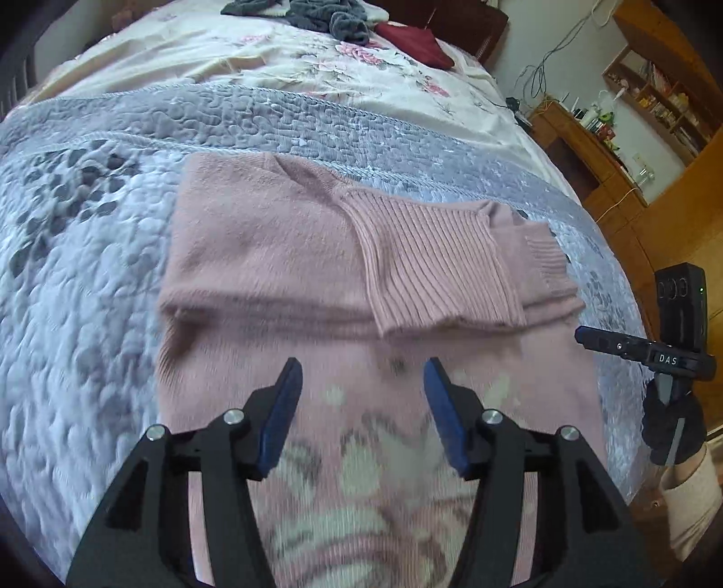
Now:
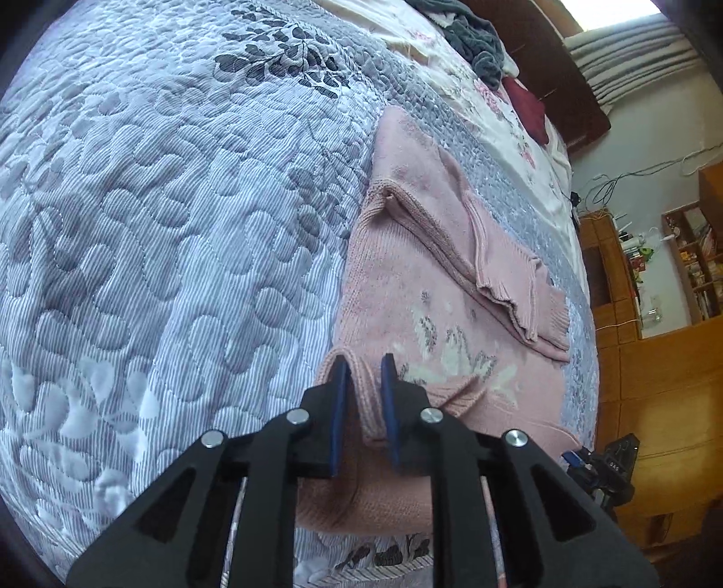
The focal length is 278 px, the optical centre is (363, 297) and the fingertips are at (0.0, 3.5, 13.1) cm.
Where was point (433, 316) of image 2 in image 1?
[307, 431]
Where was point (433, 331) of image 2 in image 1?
[311, 456]
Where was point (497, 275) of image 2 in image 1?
[415, 288]
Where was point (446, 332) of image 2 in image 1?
[338, 441]
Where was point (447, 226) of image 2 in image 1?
[292, 280]
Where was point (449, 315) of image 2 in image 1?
[340, 410]
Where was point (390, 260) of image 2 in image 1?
[207, 398]
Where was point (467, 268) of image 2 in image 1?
[356, 313]
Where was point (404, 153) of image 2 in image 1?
[200, 219]
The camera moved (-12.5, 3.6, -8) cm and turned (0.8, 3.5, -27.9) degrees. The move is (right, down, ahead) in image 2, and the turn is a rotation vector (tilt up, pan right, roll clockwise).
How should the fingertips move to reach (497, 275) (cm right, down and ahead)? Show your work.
Same point in image 1: (415, 288)
Lens distortion: too large to triangulate
Depth by eye ≈ 29.0 cm
Right of the camera ≈ 15.3 cm
Down from the camera ≈ -2.5 cm
From the fingertips = (right, down, depth) - fingertips = (15.3, -2.5, 29.0) - (0.0, 3.5, 13.1) = (15.3, -6.0, 15.9) cm
Between the fingers? no
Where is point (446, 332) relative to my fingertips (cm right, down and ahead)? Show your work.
Same point in image 1: (338, 441)
Lens distortion: significant, but it mostly cancels in the depth
With the camera's turn undone = (338, 441) rotated by (-0.8, -3.5, 27.9) degrees = (254, 415)
Shift in x = 254 - 446 = -192 px
Pixels from centre = 254 - 363 = -109 px
Depth = (focal length × move right - pixels from centre × move ahead) / shift = (278 × (-12.5) - (-109) × (-8)) / (-192) = (-3475 - 872) / (-192) = -4347 / (-192) = 22.6 cm
Right of the camera ≈ 7.0 cm
Down from the camera ≈ 2.9 cm
From the fingertips = (right, down, depth) - fingertips = (7.0, 2.9, 22.6) - (0.0, 3.5, 13.1) = (7.0, -0.6, 9.5) cm
Between the fingers? no
